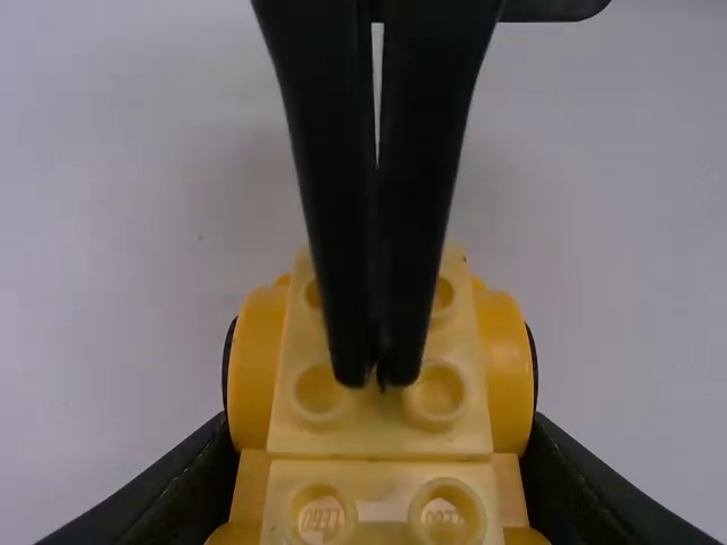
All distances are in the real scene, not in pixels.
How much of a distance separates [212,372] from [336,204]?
8.0 centimetres

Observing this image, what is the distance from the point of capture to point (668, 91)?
0.189m

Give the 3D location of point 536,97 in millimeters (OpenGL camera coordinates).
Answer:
(68, 75, -184)

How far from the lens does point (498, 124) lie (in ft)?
0.566

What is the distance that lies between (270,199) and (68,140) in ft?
0.274

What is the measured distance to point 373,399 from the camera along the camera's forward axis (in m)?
0.066

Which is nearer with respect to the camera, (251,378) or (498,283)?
(251,378)

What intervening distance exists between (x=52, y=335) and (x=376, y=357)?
10.1 centimetres

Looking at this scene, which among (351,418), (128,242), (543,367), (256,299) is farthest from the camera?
(128,242)

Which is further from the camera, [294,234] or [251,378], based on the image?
[294,234]

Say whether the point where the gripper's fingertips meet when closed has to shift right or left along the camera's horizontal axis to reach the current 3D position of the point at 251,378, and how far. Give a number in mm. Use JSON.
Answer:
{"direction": "left", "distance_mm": 22}

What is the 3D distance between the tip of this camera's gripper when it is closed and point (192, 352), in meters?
0.053

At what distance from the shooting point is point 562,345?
118 millimetres

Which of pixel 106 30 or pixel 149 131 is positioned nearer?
pixel 149 131

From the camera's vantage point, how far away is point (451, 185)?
0.158 ft

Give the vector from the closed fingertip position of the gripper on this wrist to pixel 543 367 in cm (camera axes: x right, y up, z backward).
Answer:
(4.4, 1.1, -2.0)

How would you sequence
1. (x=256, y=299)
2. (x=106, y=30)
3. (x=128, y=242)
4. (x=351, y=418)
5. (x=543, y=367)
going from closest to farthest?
1. (x=351, y=418)
2. (x=256, y=299)
3. (x=543, y=367)
4. (x=128, y=242)
5. (x=106, y=30)

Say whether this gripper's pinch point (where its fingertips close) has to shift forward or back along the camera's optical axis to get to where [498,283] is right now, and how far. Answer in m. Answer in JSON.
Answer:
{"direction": "forward", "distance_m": 0.035}

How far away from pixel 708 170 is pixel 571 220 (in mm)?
63

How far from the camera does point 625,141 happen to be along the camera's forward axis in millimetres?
169

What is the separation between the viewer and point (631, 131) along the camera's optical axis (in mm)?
173

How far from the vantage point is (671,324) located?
0.403 ft

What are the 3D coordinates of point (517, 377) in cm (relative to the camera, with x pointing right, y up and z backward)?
(2.6, -1.8, -7.9)

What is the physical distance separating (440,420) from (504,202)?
4.05 inches

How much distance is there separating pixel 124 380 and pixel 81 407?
0.035 feet

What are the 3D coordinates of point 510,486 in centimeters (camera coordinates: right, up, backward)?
(2.2, -3.3, -6.9)

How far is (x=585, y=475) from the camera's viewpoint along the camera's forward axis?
0.066 m
